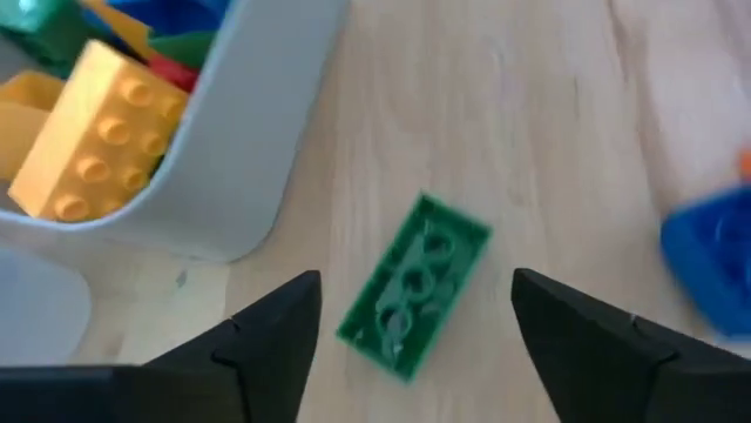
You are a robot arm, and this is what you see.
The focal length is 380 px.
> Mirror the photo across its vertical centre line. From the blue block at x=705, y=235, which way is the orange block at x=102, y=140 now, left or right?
right
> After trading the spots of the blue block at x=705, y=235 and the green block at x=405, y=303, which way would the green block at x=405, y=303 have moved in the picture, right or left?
right
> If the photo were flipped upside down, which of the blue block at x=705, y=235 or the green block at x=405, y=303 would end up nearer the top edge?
the green block
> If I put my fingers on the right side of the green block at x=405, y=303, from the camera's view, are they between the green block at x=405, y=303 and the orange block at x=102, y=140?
no
